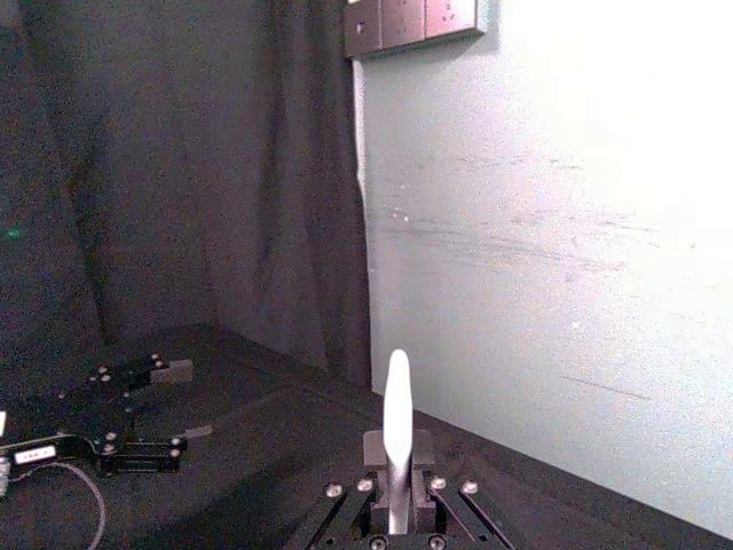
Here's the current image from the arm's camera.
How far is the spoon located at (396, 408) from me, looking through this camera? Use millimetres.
roughly 153 millimetres

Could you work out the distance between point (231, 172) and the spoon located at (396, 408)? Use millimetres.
roughly 741 millimetres

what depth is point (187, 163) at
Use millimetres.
roughly 769 millimetres

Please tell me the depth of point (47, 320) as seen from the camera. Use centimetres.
roughly 69.4 centimetres

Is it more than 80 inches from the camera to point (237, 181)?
no

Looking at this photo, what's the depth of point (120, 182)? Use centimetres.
roughly 71.9 centimetres

